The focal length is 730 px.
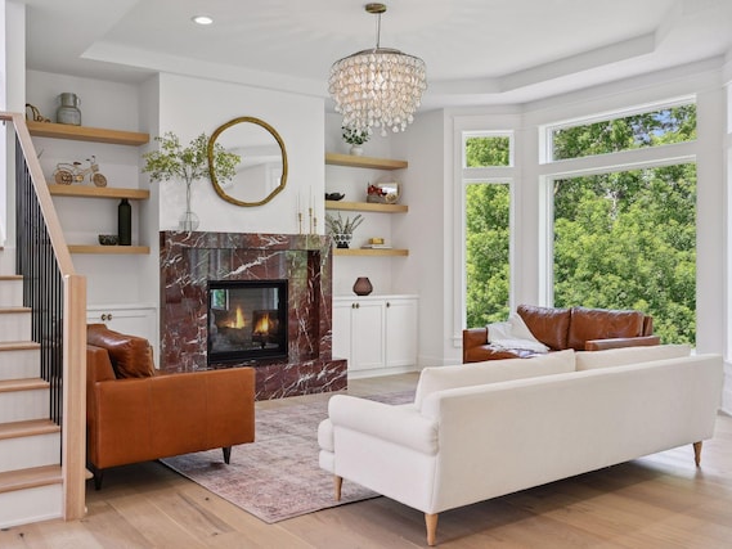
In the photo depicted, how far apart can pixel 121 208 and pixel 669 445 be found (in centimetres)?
507

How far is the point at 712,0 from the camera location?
5144 mm

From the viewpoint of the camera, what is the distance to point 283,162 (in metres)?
7.34

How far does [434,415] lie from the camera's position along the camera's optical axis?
3.20 m

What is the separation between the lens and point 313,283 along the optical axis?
298 inches

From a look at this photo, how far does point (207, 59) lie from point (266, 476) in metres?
4.14

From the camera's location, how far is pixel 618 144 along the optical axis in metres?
7.40

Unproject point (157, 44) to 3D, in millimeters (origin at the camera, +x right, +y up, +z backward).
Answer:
(-1815, 2006, -6333)

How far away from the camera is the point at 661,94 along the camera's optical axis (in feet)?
22.5

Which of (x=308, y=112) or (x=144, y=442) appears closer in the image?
(x=144, y=442)

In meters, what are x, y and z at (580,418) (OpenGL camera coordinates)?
(1.12, -0.75, -3.79)

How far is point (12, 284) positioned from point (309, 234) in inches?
135

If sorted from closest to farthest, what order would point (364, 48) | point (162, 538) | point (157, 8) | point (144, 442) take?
point (162, 538) < point (144, 442) < point (157, 8) < point (364, 48)

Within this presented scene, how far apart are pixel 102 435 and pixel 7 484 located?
21.5 inches

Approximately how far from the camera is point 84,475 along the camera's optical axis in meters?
3.56

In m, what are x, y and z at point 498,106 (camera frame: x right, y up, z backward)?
(1.49, 1.90, -8.20)

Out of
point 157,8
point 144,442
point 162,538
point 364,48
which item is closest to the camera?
point 162,538

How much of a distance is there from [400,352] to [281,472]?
165 inches

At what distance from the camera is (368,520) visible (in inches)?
141

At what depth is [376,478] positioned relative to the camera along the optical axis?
11.5ft

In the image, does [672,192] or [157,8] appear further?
[672,192]

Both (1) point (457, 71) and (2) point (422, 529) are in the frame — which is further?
(1) point (457, 71)

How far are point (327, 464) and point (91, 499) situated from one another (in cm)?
127
